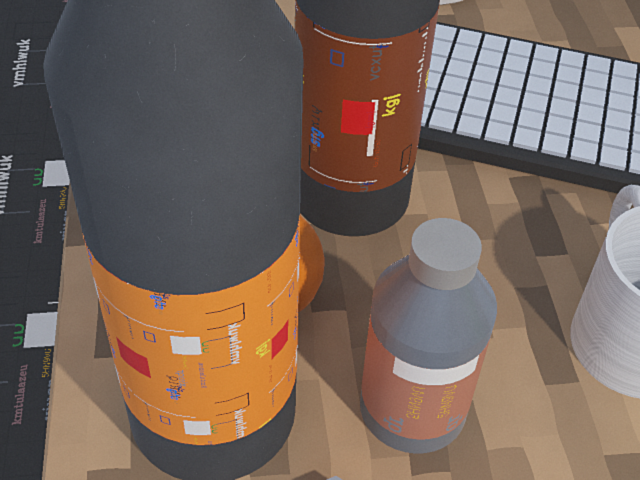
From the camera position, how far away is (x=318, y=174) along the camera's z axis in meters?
0.543

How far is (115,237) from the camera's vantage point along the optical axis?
33.0 cm

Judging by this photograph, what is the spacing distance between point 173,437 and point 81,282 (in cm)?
14.9

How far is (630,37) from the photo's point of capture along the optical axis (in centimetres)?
71.8

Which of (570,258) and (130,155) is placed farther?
(570,258)

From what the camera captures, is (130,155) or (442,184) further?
(442,184)

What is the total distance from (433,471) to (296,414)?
0.254ft

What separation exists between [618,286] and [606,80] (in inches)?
9.56

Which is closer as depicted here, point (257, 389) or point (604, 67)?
point (257, 389)

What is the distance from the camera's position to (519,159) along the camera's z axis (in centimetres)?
60.7

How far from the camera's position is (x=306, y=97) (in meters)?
0.510

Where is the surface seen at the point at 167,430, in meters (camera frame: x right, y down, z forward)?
(-0.071, 0.088, 0.428)

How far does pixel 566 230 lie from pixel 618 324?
120mm

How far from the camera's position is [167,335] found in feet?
1.204

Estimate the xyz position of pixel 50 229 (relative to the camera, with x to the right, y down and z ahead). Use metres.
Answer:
(-0.471, -0.018, 1.613)

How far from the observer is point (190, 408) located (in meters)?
0.408

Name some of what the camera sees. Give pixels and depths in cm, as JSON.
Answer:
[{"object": "bottle", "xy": [427, 339], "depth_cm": 40.6}]

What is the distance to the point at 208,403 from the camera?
1.330 feet
